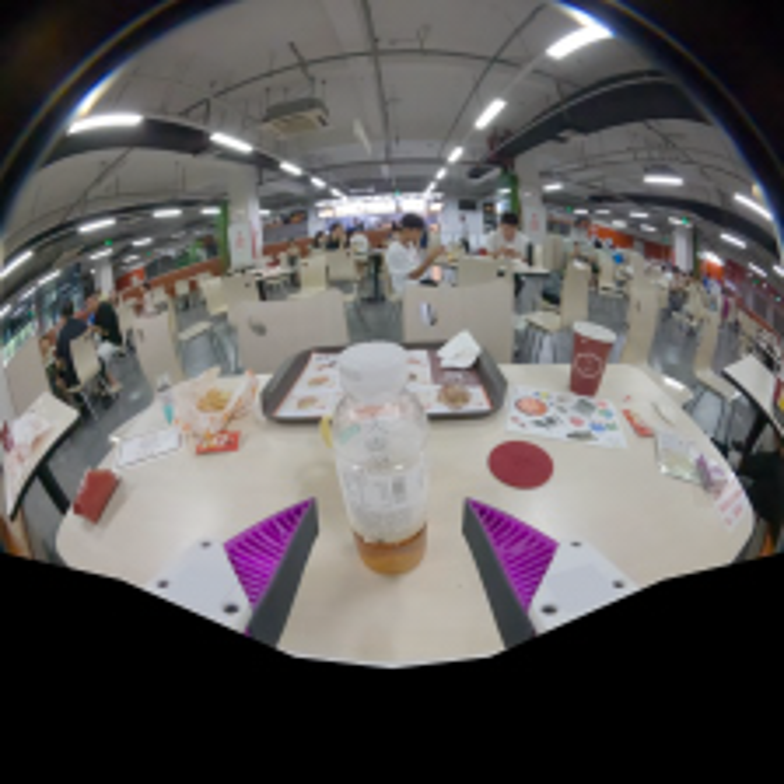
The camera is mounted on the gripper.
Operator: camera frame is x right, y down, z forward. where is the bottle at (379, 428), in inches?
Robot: (-0.3, 0.8, 6.7)
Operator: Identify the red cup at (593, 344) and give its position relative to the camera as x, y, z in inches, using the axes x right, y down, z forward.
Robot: (13.7, -3.1, 17.4)
